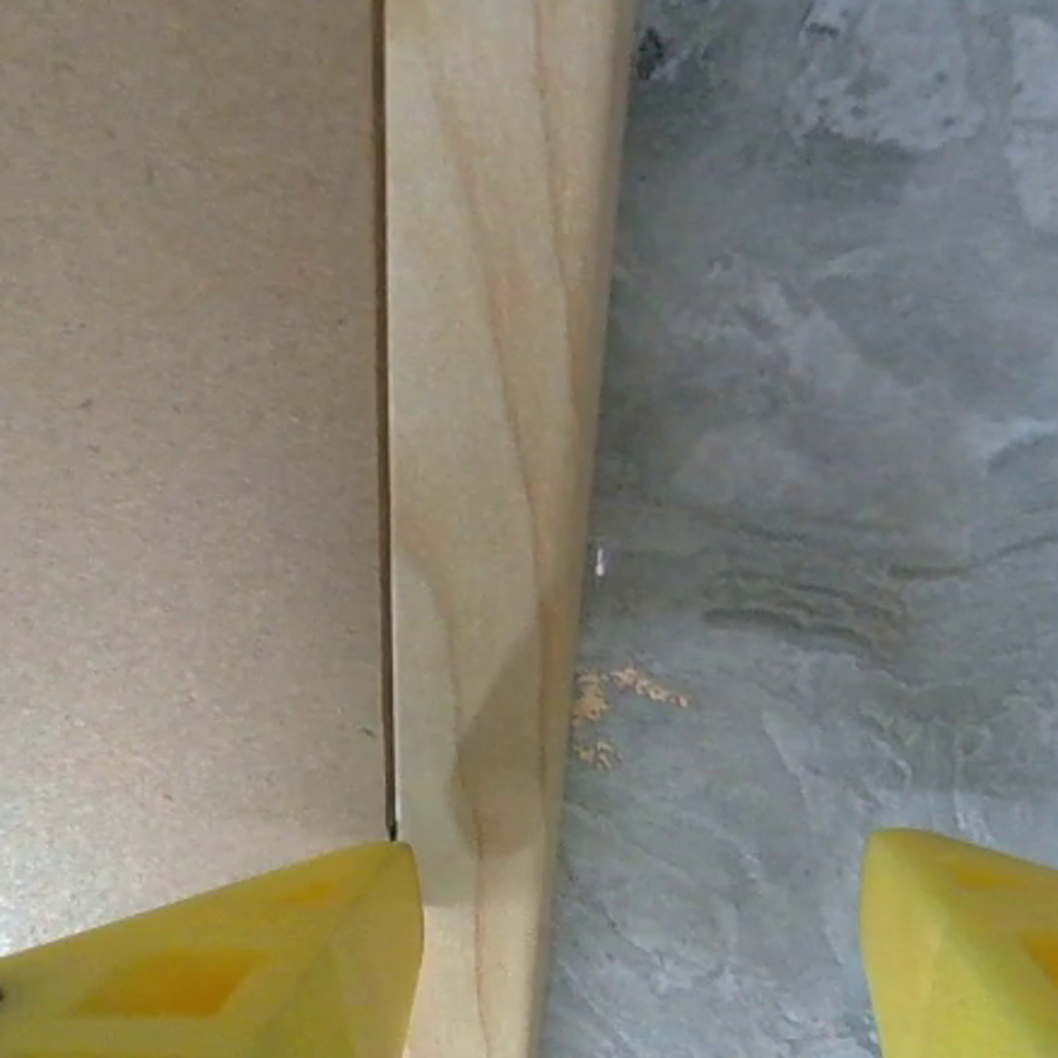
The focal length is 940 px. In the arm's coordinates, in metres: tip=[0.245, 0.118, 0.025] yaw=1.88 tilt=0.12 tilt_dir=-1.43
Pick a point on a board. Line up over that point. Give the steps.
Board: pixel (507, 34)
Where the gripper would land: (654, 780)
Gap right in the image ≈ -0.007 m
Gap up in the image ≈ 0.075 m
Image right, in the arm's axes = (cos(yaw), sin(yaw)) = (cos(1.88), sin(1.88)) = (-0.304, 0.953)
Image up, in the arm's axes = (-sin(yaw), cos(yaw)) = (-0.953, -0.304)
Move = gap right · image right + gap up · image up = -0.007 · (-0.304, 0.953) + 0.075 · (-0.953, -0.304) = (-0.069, -0.029) m
New position = tip + move = (0.245, 0.118) + (-0.069, -0.029) = (0.176, 0.089) m
Length of the move = √((-0.069)² + (-0.029)²) = 0.075 m
Lined up to begin with (within 0.02 m)? 0.075 ≥ 0.02, so no
